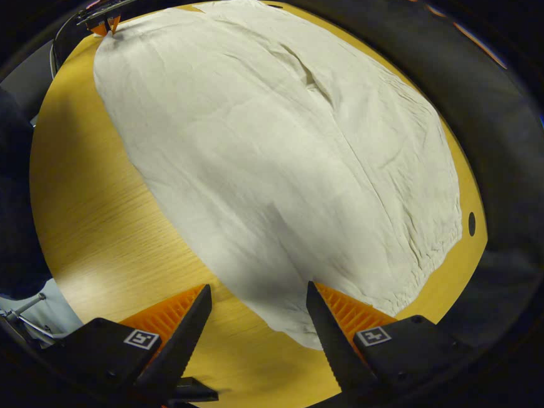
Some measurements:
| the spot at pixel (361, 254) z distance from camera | 15.7 cm. |
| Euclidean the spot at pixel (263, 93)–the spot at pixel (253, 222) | 14.0 cm. |
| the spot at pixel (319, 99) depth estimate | 18.2 cm. |
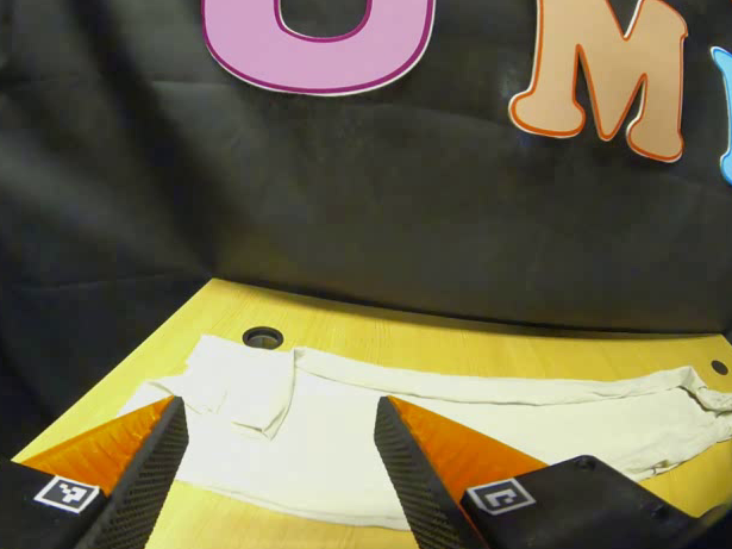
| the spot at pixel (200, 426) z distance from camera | 32.4 cm. |
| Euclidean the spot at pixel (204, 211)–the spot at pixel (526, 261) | 45.3 cm. |
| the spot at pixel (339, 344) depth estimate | 48.6 cm. |
